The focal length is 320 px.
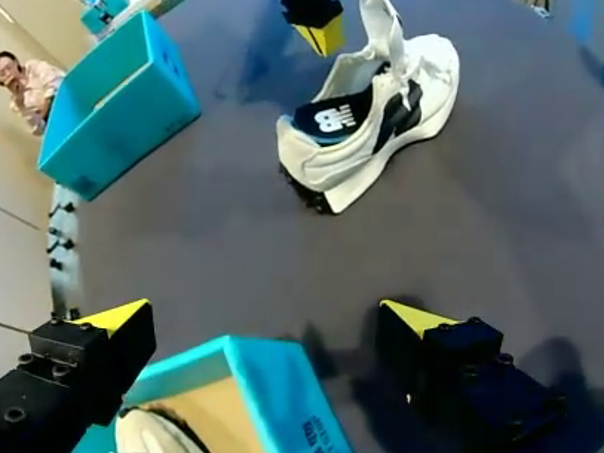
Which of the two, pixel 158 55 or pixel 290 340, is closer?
pixel 290 340

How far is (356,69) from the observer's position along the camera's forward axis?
0.312 metres

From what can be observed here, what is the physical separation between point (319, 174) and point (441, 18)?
0.393 metres

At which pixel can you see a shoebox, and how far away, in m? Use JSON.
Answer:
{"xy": [315, 446], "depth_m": 0.201}

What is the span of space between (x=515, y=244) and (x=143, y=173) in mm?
570

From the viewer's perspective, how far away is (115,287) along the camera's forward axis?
42.7cm

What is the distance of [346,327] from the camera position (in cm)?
31.1

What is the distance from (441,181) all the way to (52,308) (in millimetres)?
2104

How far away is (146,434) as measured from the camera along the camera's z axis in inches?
9.97

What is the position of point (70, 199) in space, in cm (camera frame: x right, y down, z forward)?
(-169.4, -14.9, 185.2)

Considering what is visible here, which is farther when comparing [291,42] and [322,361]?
[291,42]

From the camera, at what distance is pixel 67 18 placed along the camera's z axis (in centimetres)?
154.5

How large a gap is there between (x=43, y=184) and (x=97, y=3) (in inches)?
57.98

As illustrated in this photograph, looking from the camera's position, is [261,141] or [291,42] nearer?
[261,141]

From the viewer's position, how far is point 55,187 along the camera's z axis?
1948 millimetres

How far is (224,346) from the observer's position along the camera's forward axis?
7.60 inches

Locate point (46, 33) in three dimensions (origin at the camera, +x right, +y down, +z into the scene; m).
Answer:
(-2.087, -1.542, 1.563)

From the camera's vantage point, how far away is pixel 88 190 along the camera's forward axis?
50.7 cm
